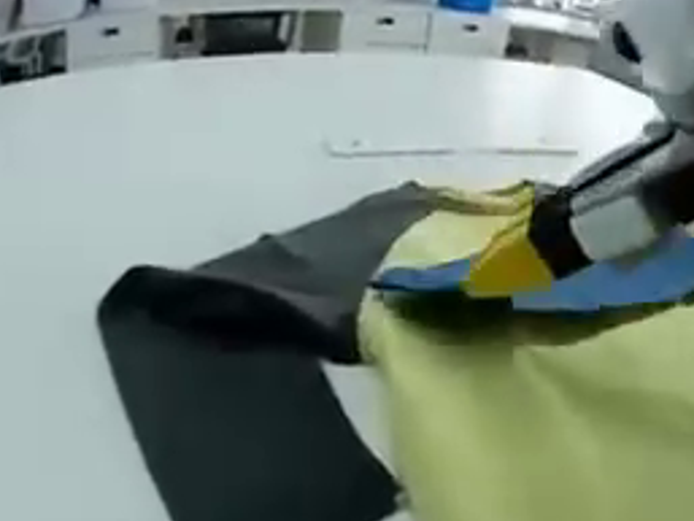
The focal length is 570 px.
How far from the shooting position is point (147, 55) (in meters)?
2.16

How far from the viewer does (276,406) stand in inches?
10.41

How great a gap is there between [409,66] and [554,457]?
2.985 ft

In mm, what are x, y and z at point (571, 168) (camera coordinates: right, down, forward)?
(236, -104, 576)

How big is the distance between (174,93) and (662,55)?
2.428 feet

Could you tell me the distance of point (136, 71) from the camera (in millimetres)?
953

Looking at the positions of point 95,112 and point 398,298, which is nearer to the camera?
point 398,298

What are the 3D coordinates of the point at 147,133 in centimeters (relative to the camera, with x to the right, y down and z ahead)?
(-24.1, -14.8, 62.9)

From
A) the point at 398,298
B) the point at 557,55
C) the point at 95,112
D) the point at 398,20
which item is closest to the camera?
the point at 398,298

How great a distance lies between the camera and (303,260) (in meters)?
0.38

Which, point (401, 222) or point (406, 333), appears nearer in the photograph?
point (406, 333)

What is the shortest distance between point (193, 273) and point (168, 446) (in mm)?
106

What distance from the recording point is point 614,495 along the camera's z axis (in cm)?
20.8

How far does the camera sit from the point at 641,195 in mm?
201

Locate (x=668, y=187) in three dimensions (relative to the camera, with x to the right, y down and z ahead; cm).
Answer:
(12.3, -3.2, 19.6)

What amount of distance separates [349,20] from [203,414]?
2351 millimetres

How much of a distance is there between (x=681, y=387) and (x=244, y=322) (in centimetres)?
24.6

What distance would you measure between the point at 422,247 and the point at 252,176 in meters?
0.19

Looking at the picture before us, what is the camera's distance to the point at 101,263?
378 mm

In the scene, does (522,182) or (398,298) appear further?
(522,182)

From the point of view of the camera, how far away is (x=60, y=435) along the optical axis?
24.3 cm

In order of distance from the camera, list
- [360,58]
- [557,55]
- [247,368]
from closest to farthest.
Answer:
[247,368] → [360,58] → [557,55]

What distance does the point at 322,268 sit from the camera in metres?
0.37
